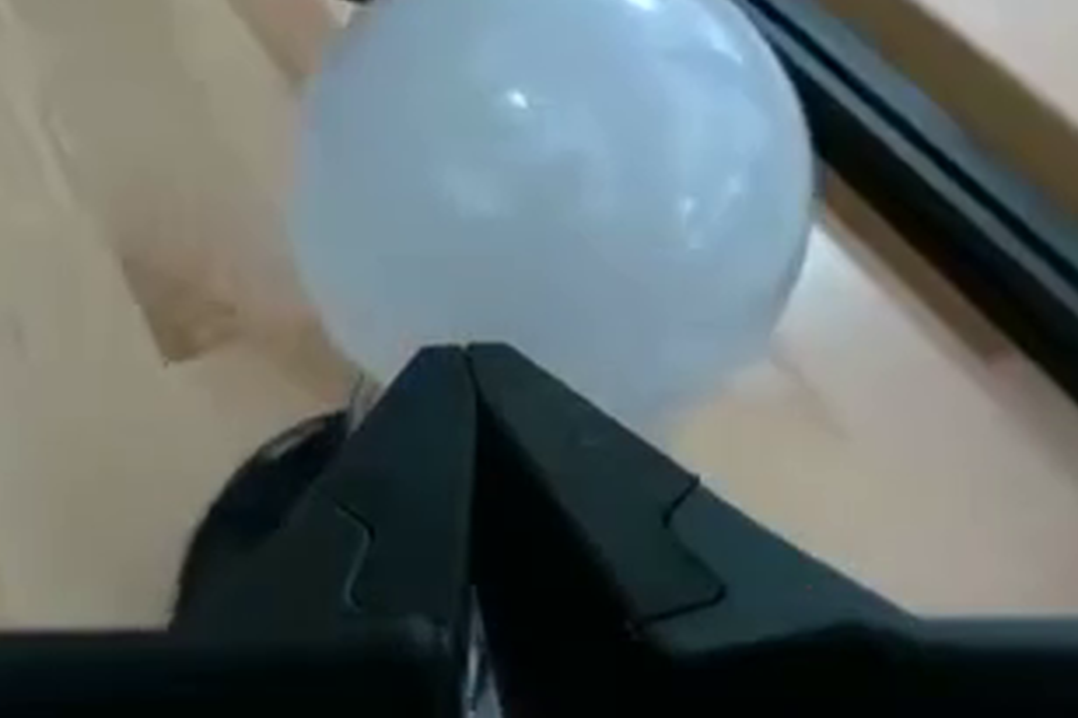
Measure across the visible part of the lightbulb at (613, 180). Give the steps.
True span ≈ 6.3 cm
Endpoints: (302, 122), (811, 218)
Span in the image = √((811 − 302)² + (218 − 122)²) = 518 px
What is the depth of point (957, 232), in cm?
29.3
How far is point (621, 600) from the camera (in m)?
0.063
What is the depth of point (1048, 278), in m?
0.277
